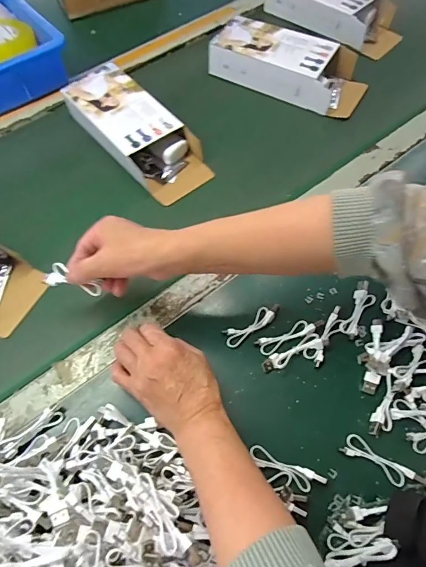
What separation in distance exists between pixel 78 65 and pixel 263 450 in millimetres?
872

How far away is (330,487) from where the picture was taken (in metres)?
0.358

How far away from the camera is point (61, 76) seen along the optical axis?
24.63 inches

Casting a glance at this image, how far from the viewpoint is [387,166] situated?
56.6cm

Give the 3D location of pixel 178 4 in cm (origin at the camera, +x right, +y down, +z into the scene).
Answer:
(-10.4, -84.1, 116.0)

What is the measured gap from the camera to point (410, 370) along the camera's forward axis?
398mm

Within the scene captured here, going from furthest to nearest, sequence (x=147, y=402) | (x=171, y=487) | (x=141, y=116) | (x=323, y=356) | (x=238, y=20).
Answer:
(x=238, y=20) → (x=141, y=116) → (x=323, y=356) → (x=147, y=402) → (x=171, y=487)

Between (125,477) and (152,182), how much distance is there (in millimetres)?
389

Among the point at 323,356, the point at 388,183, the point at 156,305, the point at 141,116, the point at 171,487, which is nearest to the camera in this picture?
the point at 388,183

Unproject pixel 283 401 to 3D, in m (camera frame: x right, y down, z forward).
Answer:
(0.075, 0.127, 0.397)

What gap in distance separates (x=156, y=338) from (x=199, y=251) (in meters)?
0.106

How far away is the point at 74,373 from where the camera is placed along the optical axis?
0.414 meters

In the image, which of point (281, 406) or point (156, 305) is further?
point (156, 305)

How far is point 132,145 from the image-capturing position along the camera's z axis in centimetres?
51.9

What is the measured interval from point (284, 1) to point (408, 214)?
2.053ft

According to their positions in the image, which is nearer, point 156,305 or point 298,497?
point 298,497

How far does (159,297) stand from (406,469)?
1.042 ft

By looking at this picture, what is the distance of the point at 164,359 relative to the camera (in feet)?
1.194

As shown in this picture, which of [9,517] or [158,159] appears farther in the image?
[158,159]

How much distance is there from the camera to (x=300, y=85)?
604 millimetres

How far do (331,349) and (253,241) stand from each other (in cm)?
17.1

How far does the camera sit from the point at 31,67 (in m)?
0.593

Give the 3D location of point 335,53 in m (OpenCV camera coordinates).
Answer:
(0.194, -0.366, 0.615)
